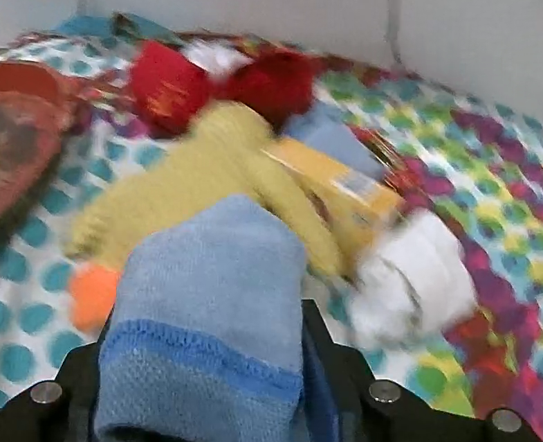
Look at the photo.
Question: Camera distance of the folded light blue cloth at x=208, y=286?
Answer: ~3.6 inches

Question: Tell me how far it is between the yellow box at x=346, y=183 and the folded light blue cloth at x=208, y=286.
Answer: ~6.5 inches

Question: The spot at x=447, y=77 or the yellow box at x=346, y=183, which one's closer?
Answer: the yellow box at x=346, y=183

